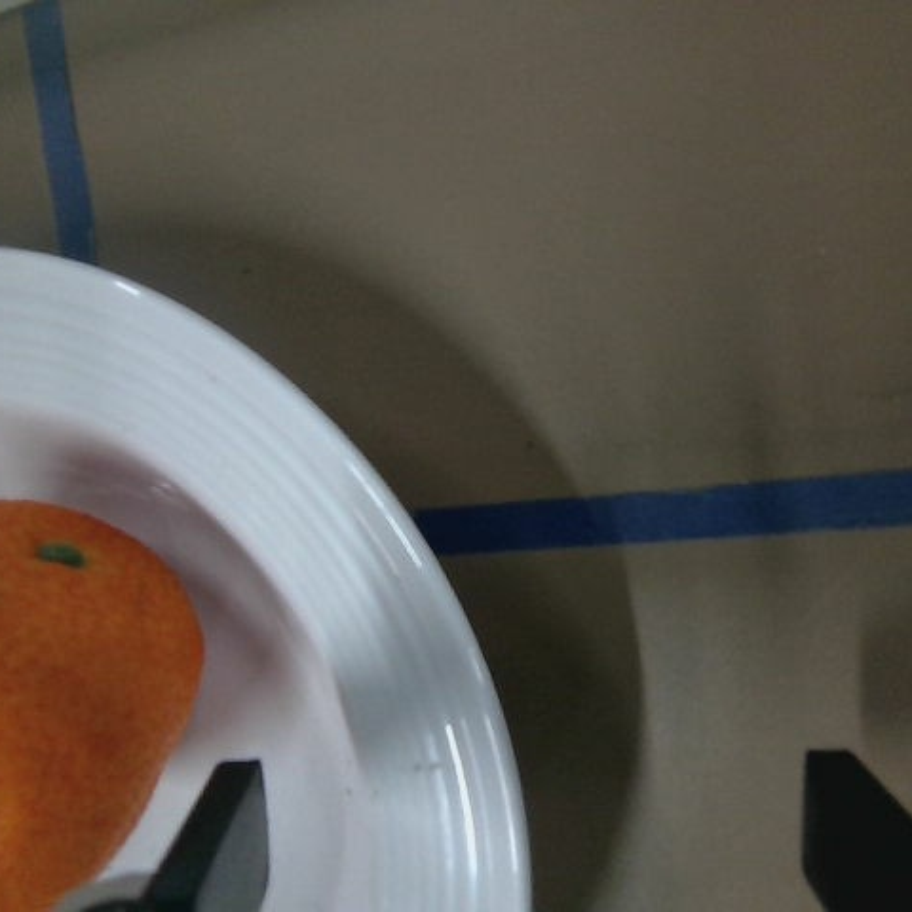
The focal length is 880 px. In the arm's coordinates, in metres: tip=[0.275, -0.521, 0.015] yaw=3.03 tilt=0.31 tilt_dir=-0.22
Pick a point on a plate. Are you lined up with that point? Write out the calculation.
Plate: at (18, 371)
Where the gripper would land: (528, 774)
Gap right in the image ≈ -0.098 m
Gap up in the image ≈ 0.076 m
Image right, in the arm's axes = (cos(yaw), sin(yaw)) = (cos(3.03), sin(3.03)) = (-0.994, 0.111)
Image up, in the arm's axes = (-sin(yaw), cos(yaw)) = (-0.111, -0.994)
Move = gap right * image right + gap up * image up = -0.098 * (-0.994, 0.111) + 0.076 * (-0.111, -0.994) = (0.089, -0.086) m
Target = tip + move = (0.275, -0.521) + (0.089, -0.086) = (0.364, -0.607) m
Length of the move = sqrt(0.089^2 + (-0.086)^2) = 0.124 m
Lined up (within 0.02 m)? 0.124 >= 0.02, so no
